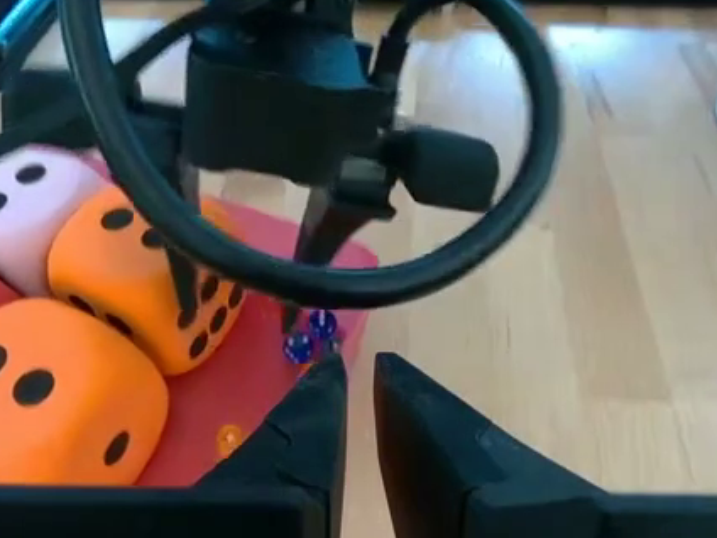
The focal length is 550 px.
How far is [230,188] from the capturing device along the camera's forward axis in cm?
40.4

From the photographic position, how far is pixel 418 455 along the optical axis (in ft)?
0.245

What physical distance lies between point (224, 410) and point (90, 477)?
0.281 feet

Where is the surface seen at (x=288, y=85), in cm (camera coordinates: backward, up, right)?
(-15.4, 5.2, -2.0)

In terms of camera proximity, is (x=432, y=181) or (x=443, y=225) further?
(x=443, y=225)

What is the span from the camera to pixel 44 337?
21.7 centimetres

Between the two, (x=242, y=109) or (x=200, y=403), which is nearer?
(x=242, y=109)

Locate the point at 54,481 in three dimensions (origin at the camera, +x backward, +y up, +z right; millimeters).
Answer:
(-194, -81, -115)

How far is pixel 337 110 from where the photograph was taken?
0.159 metres

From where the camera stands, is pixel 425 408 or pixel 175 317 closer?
pixel 425 408

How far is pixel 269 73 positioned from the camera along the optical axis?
15.3cm

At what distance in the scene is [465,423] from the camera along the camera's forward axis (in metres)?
0.076

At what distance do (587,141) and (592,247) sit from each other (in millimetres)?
110

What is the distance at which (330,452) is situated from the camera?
67 mm

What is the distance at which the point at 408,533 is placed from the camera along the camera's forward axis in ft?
0.265

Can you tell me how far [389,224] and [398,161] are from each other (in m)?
0.192

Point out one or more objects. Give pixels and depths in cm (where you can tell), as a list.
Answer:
- red tray [261, 415]
- orange die [147, 276]: 24.3 cm

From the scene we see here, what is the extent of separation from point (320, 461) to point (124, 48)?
0.559 m
